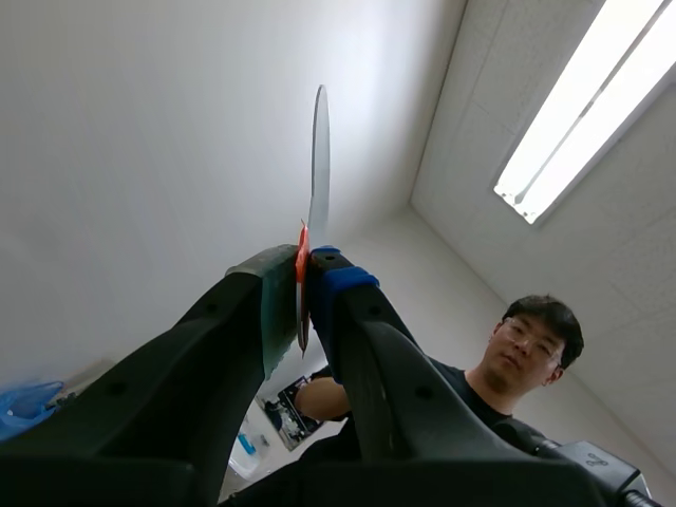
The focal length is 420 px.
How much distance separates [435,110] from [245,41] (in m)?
1.153

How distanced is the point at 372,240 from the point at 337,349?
8.390 ft

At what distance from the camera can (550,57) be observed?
1.385 m

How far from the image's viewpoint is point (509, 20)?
1444 mm

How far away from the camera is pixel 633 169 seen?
1.352 m

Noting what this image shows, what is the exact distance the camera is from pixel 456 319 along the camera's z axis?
2475 mm

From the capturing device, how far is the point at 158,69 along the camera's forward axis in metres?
1.023

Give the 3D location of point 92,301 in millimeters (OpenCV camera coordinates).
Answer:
(-938, 188, 1522)

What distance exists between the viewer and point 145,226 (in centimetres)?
140.5

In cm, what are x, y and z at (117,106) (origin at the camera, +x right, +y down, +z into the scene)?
(-57.1, -36.5, 102.9)

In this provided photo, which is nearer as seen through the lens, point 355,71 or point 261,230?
point 355,71

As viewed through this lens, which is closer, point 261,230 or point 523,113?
point 523,113

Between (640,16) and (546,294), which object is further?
(546,294)

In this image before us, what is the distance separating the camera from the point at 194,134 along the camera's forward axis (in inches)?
48.89

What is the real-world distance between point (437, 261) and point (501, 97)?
3.872 feet

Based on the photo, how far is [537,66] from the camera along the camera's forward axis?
56.95 inches

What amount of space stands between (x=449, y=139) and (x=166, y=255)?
1.411 m
